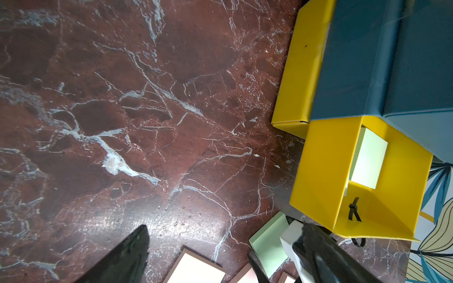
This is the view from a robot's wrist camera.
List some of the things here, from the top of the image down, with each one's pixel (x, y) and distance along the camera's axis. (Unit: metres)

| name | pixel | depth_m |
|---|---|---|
| light green sticky notepad | [368, 157] | 0.245 |
| black cable tie | [353, 207] | 0.218 |

